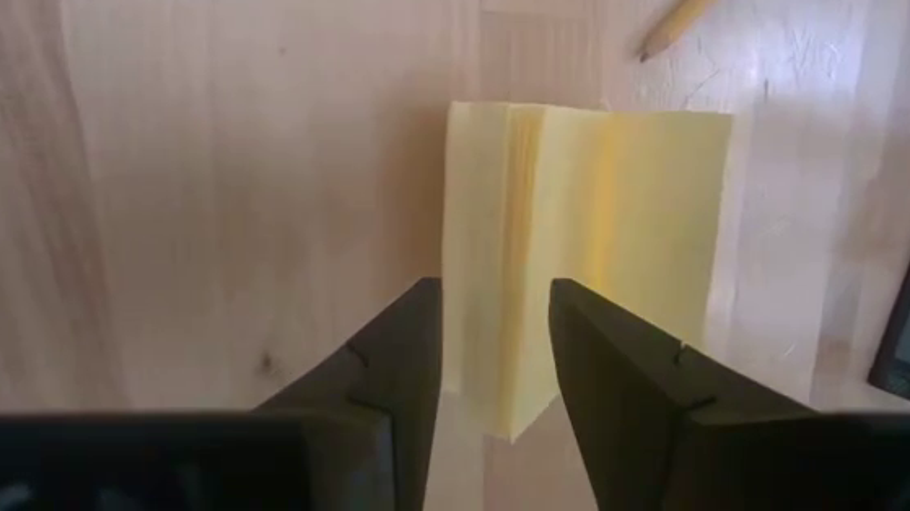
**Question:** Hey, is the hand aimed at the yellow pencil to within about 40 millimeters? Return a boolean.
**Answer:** False

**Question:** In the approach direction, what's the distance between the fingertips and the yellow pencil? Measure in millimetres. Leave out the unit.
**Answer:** 98

